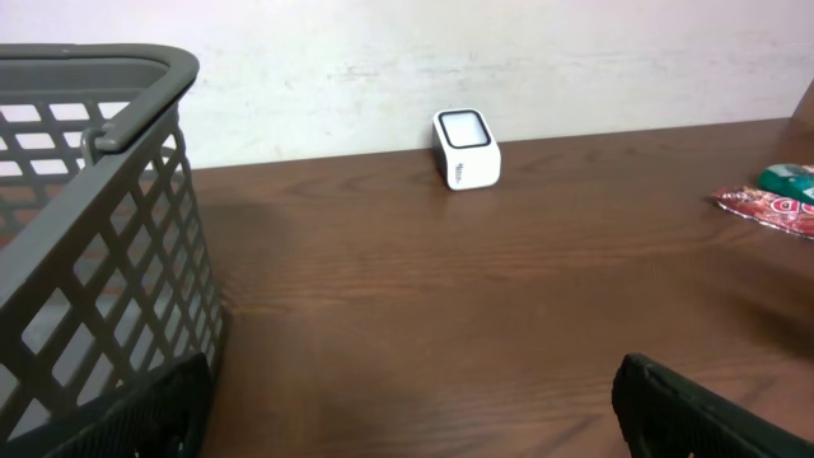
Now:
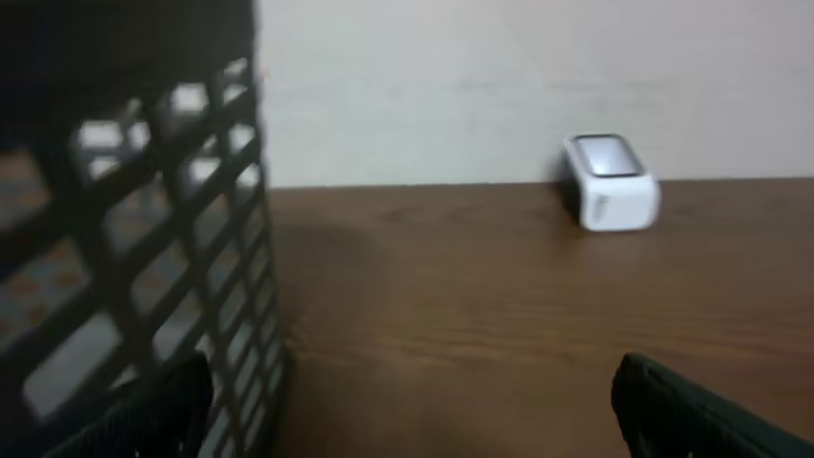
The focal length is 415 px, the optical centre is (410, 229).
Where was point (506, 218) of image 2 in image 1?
[391, 183]
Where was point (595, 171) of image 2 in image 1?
[454, 143]
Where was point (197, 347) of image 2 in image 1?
[171, 312]
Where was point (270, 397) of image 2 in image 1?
[216, 340]
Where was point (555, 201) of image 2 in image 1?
[430, 165]
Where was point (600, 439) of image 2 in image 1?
[442, 336]
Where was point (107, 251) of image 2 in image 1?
[128, 269]
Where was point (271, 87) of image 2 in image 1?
hidden
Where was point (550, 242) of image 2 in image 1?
[423, 202]
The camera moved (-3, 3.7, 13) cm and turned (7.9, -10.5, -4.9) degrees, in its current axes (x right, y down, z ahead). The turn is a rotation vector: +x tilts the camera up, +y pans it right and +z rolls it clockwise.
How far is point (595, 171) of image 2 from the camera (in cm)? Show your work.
In image 1: (454, 143)
Lens distortion: small
Corrected for the turn = (454, 143) rotated by (-7.9, 10.5, 4.9) degrees = (537, 207)
Disparity in x = 537 - 595 = -58 px
Pixels from centre = 537 - 410 = 127 px
Depth = (focal length * move right - pixels from centre * move ahead) / disparity = (415 * (-3) - 127 * 13) / (-58) = (-1245 - 1651) / (-58) = -2896 / (-58) = 49.9 cm
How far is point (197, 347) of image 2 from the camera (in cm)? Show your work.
In image 1: (171, 312)
Lens distortion: small
Corrected for the turn = (171, 312) rotated by (-7.9, 10.5, 4.9) degrees = (250, 347)
Disparity in x = 250 - 197 = 53 px
Pixels from centre = 250 - 410 = -160 px
Depth = (focal length * move right - pixels from centre * move ahead) / disparity = (415 * (-3) - (-160) * 13) / 53 = (-1245 - (-2080)) / 53 = 835 / 53 = 15.8 cm
